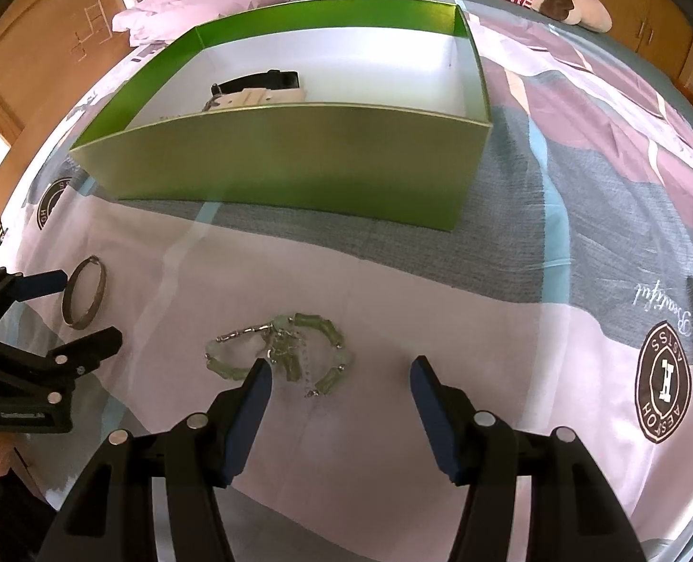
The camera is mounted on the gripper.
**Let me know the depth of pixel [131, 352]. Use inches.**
5.5 in

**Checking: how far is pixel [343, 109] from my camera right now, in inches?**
3.6 in

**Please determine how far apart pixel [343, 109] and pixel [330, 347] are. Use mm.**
100 mm

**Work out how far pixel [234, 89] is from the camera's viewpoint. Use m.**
0.206 m

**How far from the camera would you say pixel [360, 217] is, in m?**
0.156 m

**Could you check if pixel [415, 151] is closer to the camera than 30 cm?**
yes

